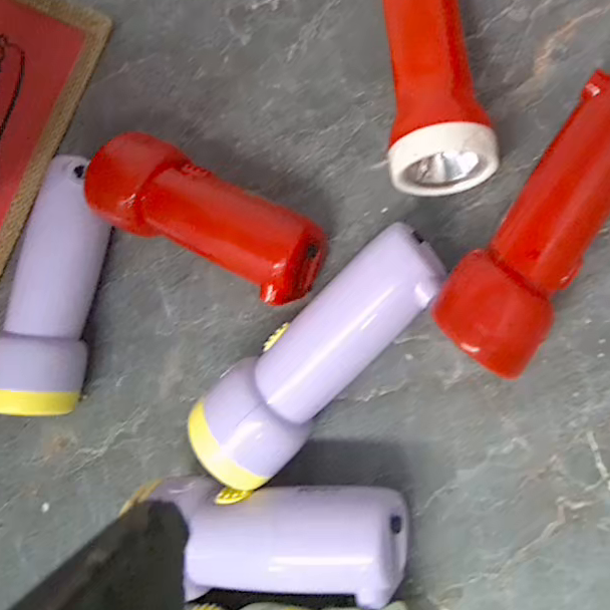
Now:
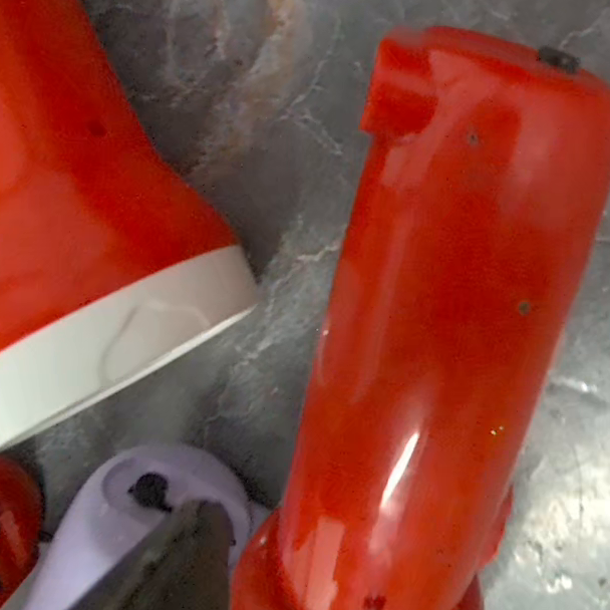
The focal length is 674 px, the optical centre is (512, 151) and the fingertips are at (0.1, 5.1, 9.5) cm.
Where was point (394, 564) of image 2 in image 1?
[544, 240]
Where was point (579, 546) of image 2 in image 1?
[593, 325]
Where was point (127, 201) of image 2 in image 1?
[468, 103]
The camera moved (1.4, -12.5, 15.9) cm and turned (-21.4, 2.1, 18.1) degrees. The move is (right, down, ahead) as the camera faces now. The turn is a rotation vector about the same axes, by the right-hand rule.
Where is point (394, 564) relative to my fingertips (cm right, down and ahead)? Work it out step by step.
Match in image 1: (544, 240)
Lens distortion: small
Without the rotation = (544, 240) rotated by (21.4, -2.1, -18.1) degrees = (506, -22)
Parallax in y = -22 - 564 = -586 px
Pixels from centre = -22 - 151 = -173 px
Depth = (focal length · move down - pixels from centre · move ahead) / parallax = (674 · (-12.5) - (-173) · 15.9) / (-586) = (-8425 - (-2750.7)) / (-586) = -5674.3 / (-586) = 9.7 cm
Right of the camera ≈ -1.7 cm
Down from the camera ≈ 5.5 cm
From the fingertips = (right, down, depth) - fingertips = (-1.7, 5.5, 9.7) - (0.1, 5.1, 9.5) = (-1.8, 0.4, 0.2) cm
Between the fingers? yes
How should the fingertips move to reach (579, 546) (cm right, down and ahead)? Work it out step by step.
Match in image 1: (593, 325)
Lens distortion: small
Without the rotation = (593, 325) rotated by (21.4, -2.1, -18.1) degrees = (576, 44)
Parallax in y = 44 - 546 = -502 px
Pixels from centre = 44 - 151 = -107 px
Depth = (focal length · move down - pixels from centre · move ahead) / parallax = (674 · (-12.5) - (-107) · 15.9) / (-502) = (-8425 - (-1701.3)) / (-502) = -6723.7 / (-502) = 13.4 cm
Right of the camera ≈ 1.3 cm
Down from the camera ≈ 7.3 cm
From the fingertips = (right, down, depth) - fingertips = (1.3, 7.3, 13.4) - (0.1, 5.1, 9.5) = (1.2, 2.2, 3.9) cm
Between the fingers? no
